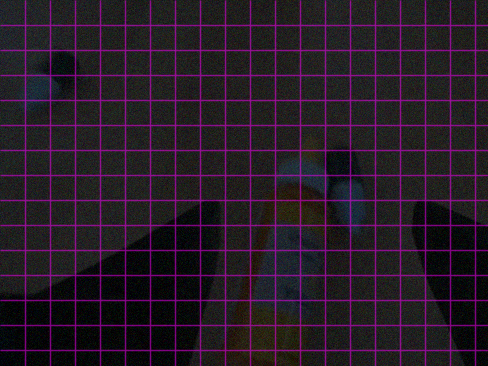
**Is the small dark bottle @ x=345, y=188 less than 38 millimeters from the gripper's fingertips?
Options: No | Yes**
No

